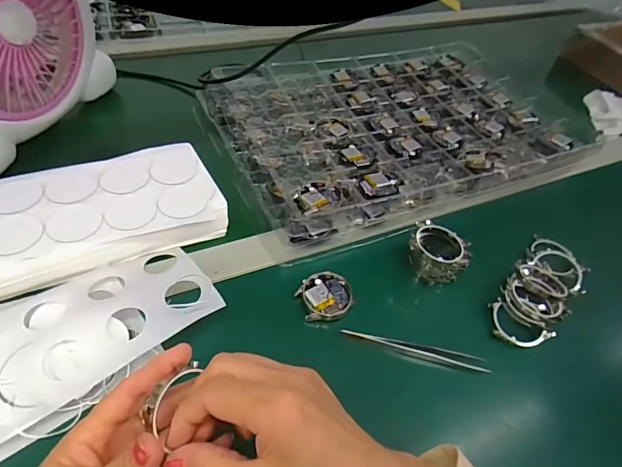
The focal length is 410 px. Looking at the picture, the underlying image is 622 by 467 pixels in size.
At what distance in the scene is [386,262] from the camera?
1.358 feet

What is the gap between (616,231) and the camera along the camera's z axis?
0.461 meters

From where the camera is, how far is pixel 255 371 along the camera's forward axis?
0.720 ft

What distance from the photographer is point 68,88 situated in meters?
0.483

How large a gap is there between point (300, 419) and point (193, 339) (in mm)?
195

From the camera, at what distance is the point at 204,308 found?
1.072 ft

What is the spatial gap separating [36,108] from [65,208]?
0.533ft

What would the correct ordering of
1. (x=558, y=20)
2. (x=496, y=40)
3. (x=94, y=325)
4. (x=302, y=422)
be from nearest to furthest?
(x=302, y=422) → (x=94, y=325) → (x=558, y=20) → (x=496, y=40)

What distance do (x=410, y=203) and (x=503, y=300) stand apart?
0.135 metres

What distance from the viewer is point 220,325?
37.9 cm

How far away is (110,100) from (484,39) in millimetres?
1046

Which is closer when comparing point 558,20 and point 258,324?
point 258,324

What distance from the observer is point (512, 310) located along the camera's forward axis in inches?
14.74

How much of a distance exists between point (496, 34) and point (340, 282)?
1.073m

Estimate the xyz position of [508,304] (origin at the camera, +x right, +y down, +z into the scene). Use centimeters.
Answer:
(18.2, 6.5, 37.6)

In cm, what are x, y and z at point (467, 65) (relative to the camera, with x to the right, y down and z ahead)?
(25.0, -26.9, 65.4)

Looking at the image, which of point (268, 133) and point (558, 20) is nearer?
point (268, 133)

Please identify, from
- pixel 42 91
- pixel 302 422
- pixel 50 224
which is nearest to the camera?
pixel 302 422

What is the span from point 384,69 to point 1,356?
1.886 feet

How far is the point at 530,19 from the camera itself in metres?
1.044

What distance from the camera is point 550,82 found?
0.800 metres

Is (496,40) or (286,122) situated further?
(496,40)

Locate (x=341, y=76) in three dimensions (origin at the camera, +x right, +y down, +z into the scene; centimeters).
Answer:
(4.6, -23.1, 60.4)
